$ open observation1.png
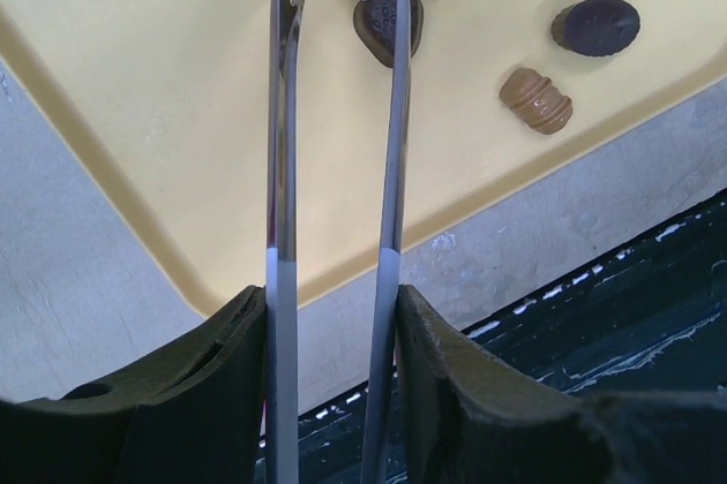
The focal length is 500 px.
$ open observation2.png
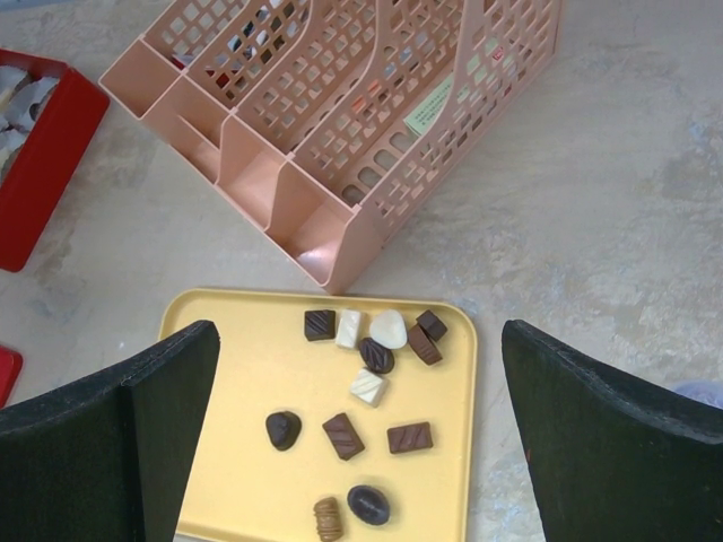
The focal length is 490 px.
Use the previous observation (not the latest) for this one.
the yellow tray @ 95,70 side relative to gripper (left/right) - Left
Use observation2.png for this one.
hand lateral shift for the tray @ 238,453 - 0.111 m to the left
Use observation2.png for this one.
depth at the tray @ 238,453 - 0.442 m
